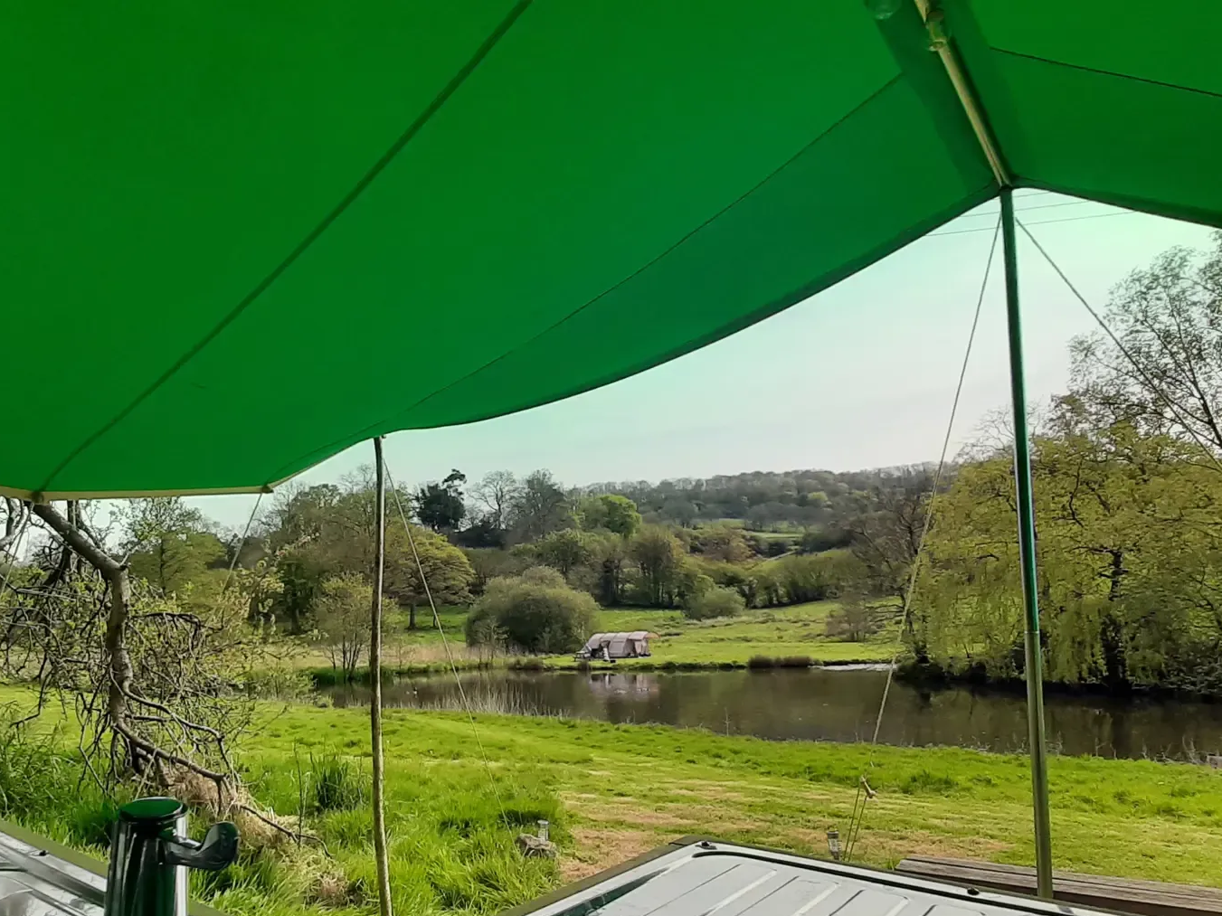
Operator: Hey, how wide's the metal stake at column 1029, row 552?
Robot: It measures about 0.1 feet.
Operator: length the metal stake at column 1029, row 552 please
Robot: 6.2 feet end to end.
Operator: Tell me the distance from the viewpoint to the wooden plank at column 1094, row 891.
Robot: 10.7 feet.
Operator: Checking: how far is the metal stake at column 1029, row 552 from my camera right now?
Robot: The camera is 8.4 feet from the metal stake at column 1029, row 552.
